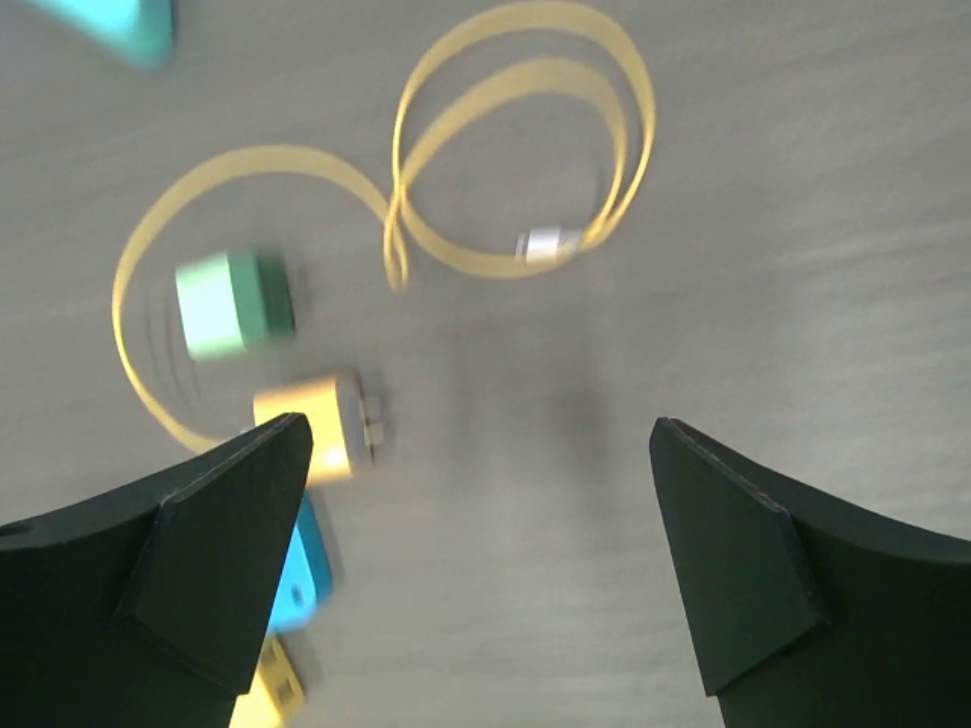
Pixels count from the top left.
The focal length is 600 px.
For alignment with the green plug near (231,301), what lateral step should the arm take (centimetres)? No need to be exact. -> Left 12 cm.
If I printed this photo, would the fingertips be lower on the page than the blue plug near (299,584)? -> No.
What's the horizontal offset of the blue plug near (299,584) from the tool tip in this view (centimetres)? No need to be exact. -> Left 9 cm.
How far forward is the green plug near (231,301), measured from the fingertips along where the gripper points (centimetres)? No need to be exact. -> Approx. 12 cm.
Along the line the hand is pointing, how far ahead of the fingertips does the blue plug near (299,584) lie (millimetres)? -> Approx. 17 mm.
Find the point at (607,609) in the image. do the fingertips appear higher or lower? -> Higher.
